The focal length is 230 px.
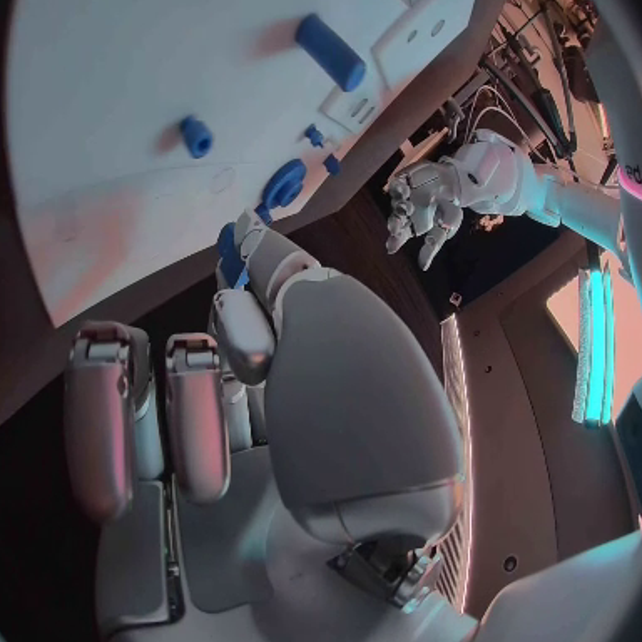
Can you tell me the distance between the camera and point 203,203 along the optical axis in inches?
6.21

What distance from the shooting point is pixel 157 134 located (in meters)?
0.069

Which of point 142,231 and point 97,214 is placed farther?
point 142,231

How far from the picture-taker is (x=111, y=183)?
72mm

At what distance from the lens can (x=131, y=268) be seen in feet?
0.457

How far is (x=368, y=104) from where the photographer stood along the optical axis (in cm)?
21.0

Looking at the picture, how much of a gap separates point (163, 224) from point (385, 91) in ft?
0.874

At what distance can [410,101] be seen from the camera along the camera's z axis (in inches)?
12.63

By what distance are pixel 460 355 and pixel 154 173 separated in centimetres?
278.7

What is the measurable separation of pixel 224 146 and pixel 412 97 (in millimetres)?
376

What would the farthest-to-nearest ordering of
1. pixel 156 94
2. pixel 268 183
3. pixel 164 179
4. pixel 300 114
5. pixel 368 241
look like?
1. pixel 368 241
2. pixel 268 183
3. pixel 300 114
4. pixel 164 179
5. pixel 156 94

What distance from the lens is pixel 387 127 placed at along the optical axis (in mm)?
364

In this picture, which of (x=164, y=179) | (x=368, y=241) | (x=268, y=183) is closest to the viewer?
(x=164, y=179)

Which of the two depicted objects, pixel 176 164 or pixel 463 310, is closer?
pixel 176 164

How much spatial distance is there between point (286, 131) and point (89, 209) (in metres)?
0.157

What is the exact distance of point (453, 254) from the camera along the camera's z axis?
2.758 meters

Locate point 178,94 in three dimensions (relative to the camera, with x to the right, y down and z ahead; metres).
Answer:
(-0.056, -0.076, 0.062)

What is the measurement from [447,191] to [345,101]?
0.170m

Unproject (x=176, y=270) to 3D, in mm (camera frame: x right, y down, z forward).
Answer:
(-160, -46, 215)

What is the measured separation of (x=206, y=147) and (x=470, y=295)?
346.4 centimetres

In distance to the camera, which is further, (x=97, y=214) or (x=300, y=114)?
(x=300, y=114)

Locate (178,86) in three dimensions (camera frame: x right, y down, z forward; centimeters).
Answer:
(-5.5, -7.7, 5.9)

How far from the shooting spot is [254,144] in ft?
0.457
